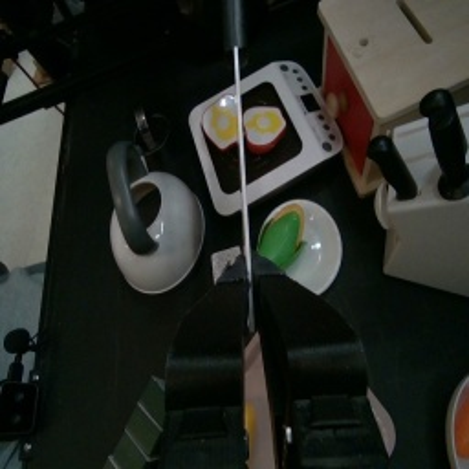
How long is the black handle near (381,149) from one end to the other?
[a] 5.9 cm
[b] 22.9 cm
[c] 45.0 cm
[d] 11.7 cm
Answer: [a]
